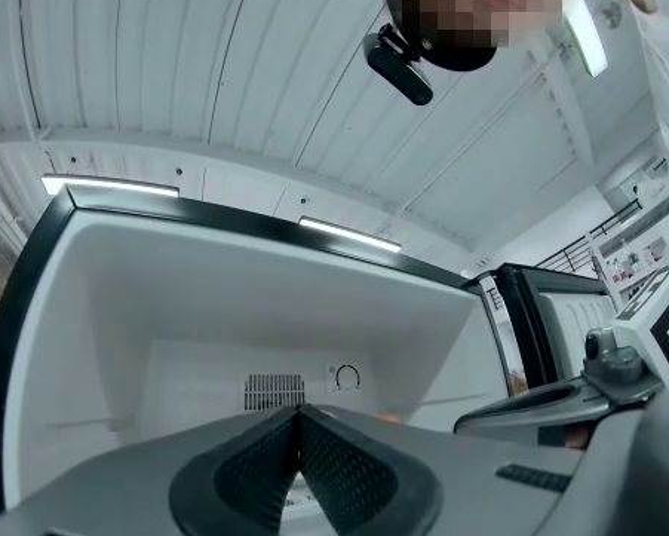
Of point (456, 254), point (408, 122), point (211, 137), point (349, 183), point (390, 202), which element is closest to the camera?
point (211, 137)

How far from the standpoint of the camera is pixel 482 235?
3.023 meters

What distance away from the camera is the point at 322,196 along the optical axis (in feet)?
6.390

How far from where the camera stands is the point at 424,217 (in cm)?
266.0

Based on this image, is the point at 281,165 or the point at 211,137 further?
the point at 281,165

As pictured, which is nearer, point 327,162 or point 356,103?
point 356,103

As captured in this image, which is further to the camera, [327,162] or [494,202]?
[494,202]

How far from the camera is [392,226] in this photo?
2596 millimetres

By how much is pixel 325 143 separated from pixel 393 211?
3.225 feet

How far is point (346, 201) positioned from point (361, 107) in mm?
781

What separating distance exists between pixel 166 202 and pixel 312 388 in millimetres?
284

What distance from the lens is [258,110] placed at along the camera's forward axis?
1.393 m

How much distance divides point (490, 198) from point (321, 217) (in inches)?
78.70

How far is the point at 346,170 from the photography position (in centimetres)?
198.2

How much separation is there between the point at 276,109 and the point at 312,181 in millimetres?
634

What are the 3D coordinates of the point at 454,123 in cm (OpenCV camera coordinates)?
(102.7, -120.9, 169.4)

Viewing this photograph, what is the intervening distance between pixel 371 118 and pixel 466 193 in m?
1.427

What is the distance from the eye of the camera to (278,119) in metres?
1.484

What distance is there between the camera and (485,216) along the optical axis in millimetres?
2731

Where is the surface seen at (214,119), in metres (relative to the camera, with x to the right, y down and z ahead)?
(-0.810, -1.104, 1.349)

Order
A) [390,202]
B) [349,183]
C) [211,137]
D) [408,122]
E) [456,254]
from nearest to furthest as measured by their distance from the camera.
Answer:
[211,137]
[408,122]
[349,183]
[390,202]
[456,254]

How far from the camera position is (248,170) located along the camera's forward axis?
157.4cm

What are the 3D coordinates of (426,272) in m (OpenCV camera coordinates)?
(0.086, 0.003, 0.208)
